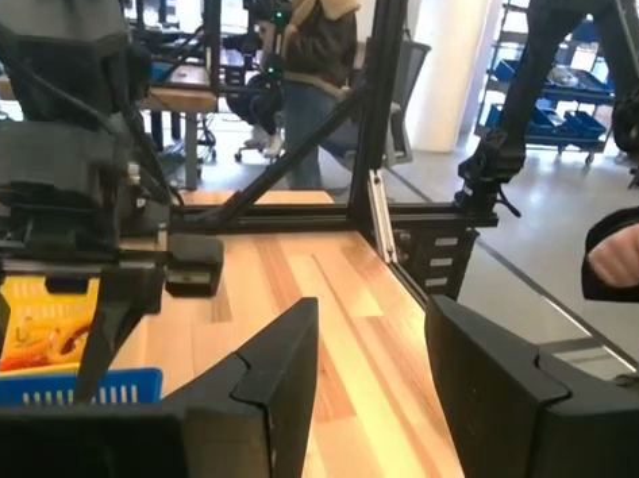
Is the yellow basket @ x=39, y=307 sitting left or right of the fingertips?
Looks like left.
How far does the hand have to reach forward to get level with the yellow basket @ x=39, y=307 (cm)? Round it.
About 28 cm along the axis.
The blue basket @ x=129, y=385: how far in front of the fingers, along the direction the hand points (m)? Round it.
Looks like 0.17 m.
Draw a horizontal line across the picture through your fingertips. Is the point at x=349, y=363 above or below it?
In the picture, the point at x=349, y=363 is below the fingertips.
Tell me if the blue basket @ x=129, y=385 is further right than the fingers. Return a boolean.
False
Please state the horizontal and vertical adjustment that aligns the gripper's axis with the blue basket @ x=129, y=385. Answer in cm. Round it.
The gripper should go 17 cm to the left and 16 cm down.
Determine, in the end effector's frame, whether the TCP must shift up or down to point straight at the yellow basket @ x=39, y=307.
Move down.
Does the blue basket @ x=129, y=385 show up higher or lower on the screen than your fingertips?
In the image, the blue basket @ x=129, y=385 appears lower than the fingertips.
